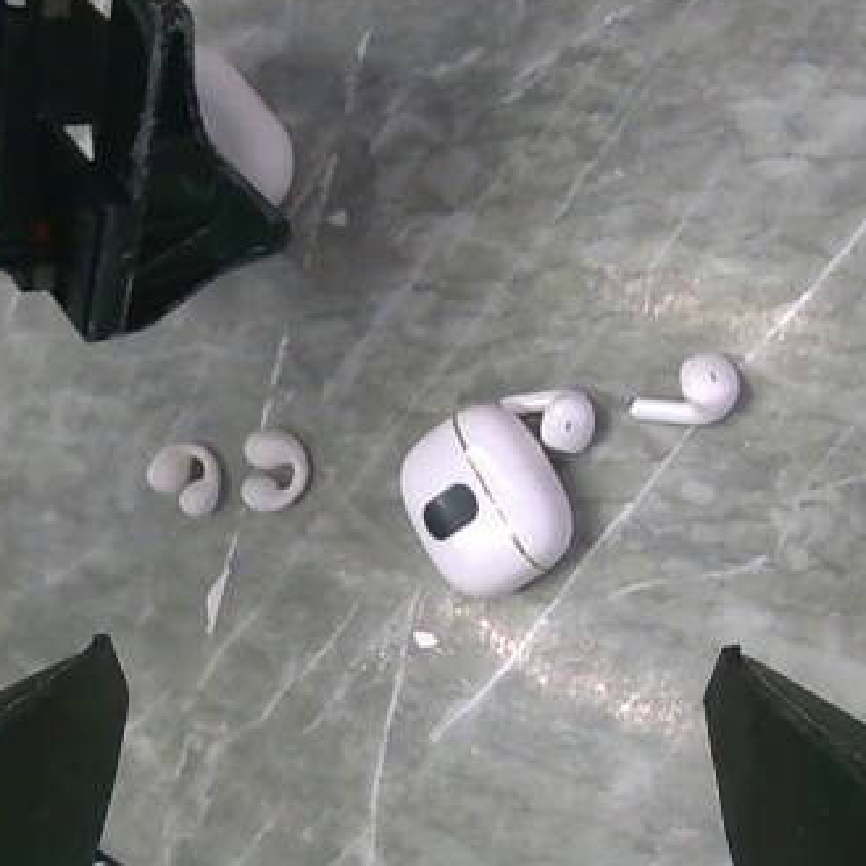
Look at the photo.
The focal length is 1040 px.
1. How far is the white charging case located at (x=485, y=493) from where the fingertips are? Report lengths in cm. Format: JSON
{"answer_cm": 15.2}
2. For the tiny white plastic earbud located at (x=185, y=472), what's the left/right correction for the gripper? Report lengths in cm. Format: JSON Use signs: + is left.
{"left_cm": 9.1}
3. What's the along-axis gap between the gripper tips and the tiny white plastic earbud located at (x=185, y=472)? Report lengths in cm. Format: JSON
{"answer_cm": 17.7}
